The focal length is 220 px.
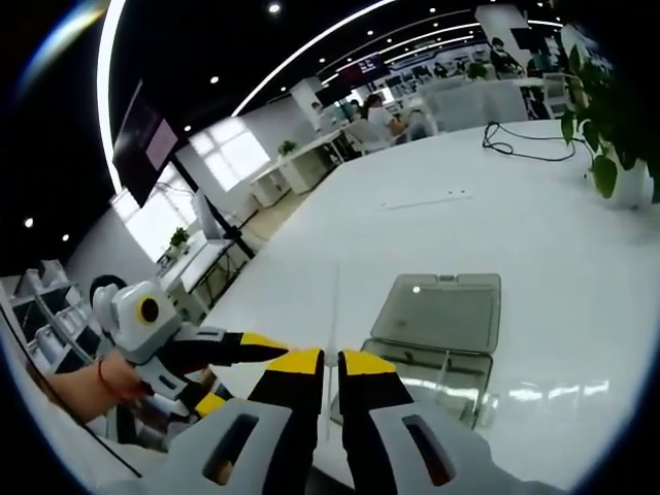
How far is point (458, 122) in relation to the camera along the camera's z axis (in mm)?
772

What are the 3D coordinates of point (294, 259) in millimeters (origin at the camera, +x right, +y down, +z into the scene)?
(-105, 20, 626)

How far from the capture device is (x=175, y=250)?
2.527 meters

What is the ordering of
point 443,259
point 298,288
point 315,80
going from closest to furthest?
point 443,259, point 298,288, point 315,80

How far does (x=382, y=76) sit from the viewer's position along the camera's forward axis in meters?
1.911

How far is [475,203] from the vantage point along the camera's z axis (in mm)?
388

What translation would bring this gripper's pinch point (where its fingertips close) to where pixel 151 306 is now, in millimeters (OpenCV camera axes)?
(-170, -12, 21)

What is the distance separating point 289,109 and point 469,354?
286.39 inches

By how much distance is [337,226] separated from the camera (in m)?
0.641

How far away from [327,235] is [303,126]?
663.6cm

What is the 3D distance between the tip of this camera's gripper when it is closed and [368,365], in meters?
0.042

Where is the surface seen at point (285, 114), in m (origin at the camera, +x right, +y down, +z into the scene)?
(-1.377, -4.165, 5.569)

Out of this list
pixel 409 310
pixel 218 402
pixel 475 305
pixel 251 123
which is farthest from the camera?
pixel 251 123

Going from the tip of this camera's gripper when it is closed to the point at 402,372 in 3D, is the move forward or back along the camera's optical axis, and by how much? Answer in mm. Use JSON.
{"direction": "forward", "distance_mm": 113}

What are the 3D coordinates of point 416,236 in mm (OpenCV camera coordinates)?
(175, -32, 422)

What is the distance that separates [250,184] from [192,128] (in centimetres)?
219.7

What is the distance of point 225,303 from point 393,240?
0.560m

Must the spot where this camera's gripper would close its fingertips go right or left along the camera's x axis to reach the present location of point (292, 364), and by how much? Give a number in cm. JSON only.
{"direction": "left", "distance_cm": 2.1}

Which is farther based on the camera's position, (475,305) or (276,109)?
(276,109)

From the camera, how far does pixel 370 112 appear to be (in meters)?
1.770

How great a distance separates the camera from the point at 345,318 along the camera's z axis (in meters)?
0.363

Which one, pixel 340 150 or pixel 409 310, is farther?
pixel 340 150

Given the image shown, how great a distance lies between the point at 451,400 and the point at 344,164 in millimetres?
1225

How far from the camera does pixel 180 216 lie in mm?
3897

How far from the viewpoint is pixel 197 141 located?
4052mm

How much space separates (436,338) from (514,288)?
5.60 inches
